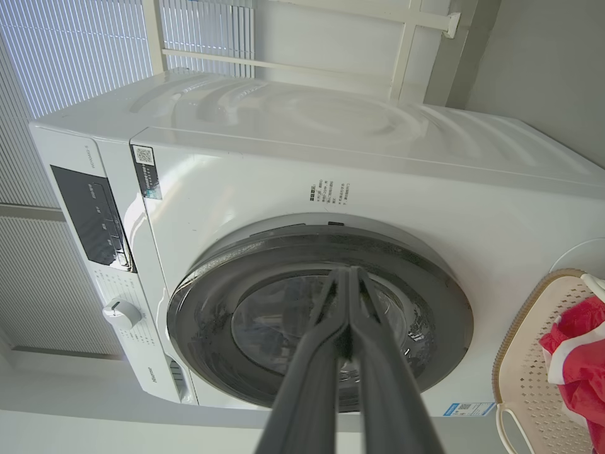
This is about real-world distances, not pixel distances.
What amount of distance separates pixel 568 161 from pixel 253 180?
48.1cm

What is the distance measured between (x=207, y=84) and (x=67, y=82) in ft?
2.920

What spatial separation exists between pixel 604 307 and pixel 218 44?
1.225 meters

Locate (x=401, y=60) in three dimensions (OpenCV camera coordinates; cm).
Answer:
(32.4, -54.9, 98.6)

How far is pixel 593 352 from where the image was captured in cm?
33.0

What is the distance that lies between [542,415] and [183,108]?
71.3 cm

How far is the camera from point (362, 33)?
3.272 ft

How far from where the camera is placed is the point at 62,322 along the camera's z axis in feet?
5.654

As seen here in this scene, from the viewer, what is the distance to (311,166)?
0.354 metres

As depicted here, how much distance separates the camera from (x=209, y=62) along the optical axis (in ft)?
3.604

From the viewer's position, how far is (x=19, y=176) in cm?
132.8

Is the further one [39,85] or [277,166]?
[39,85]

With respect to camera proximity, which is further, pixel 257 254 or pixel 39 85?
pixel 39 85

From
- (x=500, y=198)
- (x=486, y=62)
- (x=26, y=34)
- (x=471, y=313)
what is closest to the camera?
(x=500, y=198)

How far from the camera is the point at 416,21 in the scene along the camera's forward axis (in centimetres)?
91.6

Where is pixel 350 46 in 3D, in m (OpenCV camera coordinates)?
(0.161, -0.607, 1.025)

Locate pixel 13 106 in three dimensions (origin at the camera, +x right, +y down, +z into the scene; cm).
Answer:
(-104.0, -43.6, 118.2)

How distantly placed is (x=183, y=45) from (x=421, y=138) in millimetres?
986

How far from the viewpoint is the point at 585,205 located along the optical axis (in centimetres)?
34.2

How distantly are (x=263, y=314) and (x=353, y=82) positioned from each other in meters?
0.897

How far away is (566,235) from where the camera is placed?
368 mm

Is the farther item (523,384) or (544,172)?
(523,384)

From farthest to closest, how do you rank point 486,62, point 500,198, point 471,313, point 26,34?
point 26,34 > point 486,62 > point 471,313 > point 500,198
